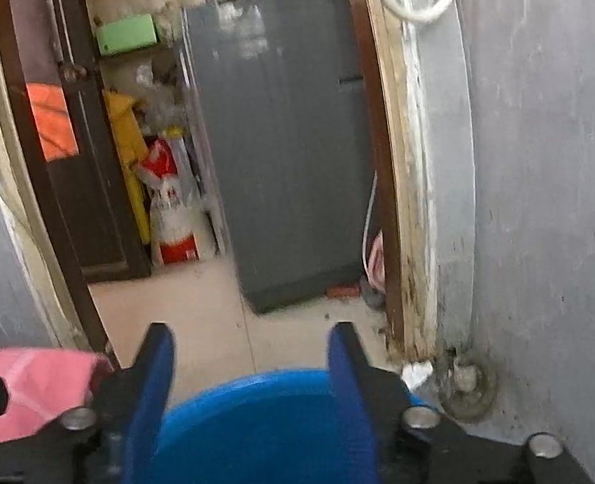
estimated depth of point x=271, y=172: 1088 mm
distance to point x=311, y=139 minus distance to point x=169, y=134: -523 mm
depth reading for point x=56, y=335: 728 mm
